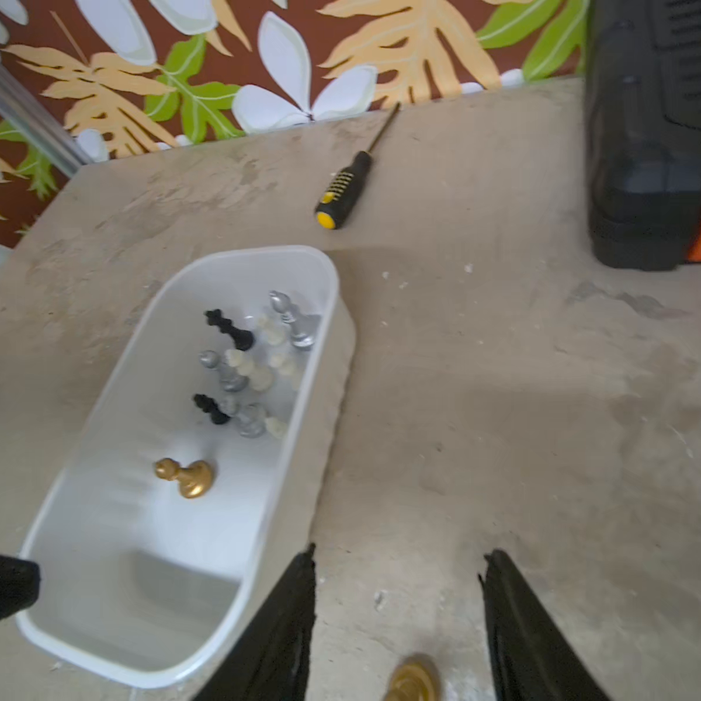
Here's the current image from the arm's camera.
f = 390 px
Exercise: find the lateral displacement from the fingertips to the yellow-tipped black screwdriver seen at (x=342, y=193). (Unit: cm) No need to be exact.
5 cm to the left

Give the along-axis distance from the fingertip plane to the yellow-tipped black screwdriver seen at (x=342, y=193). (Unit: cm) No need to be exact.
approximately 33 cm

